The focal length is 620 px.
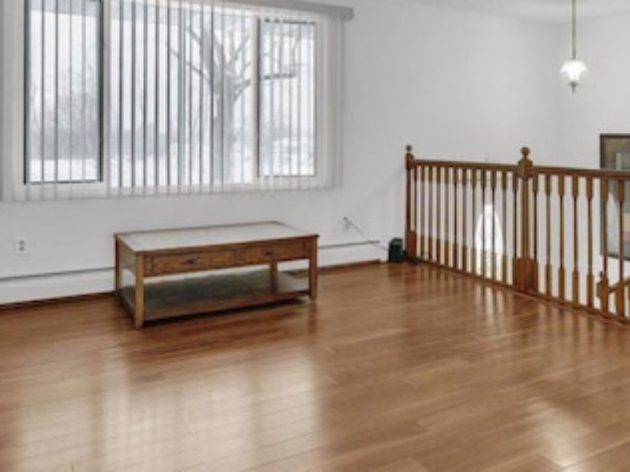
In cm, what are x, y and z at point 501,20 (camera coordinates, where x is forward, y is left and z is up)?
(629, -201, 232)

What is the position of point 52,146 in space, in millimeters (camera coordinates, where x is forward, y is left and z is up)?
(4542, 1769, 639)

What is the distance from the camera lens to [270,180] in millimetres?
5259

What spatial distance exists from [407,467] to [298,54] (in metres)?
3.88

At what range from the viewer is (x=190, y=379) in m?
3.14

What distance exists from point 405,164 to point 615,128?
2.29 metres

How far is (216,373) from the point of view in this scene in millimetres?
3206

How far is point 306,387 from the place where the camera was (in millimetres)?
2950

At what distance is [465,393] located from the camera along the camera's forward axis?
2.75m

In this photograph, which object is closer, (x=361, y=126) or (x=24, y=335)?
(x=24, y=335)

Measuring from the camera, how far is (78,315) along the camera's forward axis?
14.3ft

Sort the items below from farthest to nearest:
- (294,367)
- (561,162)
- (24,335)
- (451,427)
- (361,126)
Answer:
(561,162), (361,126), (24,335), (294,367), (451,427)

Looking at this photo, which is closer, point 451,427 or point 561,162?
point 451,427

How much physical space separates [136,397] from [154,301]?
4.69ft

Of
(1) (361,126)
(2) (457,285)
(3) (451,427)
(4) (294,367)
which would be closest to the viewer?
(3) (451,427)

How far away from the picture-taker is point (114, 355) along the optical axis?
3537 millimetres

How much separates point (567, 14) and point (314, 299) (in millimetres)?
4148

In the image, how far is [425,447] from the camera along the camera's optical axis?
2297mm

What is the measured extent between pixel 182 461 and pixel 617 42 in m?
5.73

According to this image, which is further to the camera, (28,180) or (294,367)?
(28,180)

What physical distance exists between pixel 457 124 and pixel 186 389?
4187 mm

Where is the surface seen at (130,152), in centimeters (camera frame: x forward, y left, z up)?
(473, 131, 63)

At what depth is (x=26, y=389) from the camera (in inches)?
122
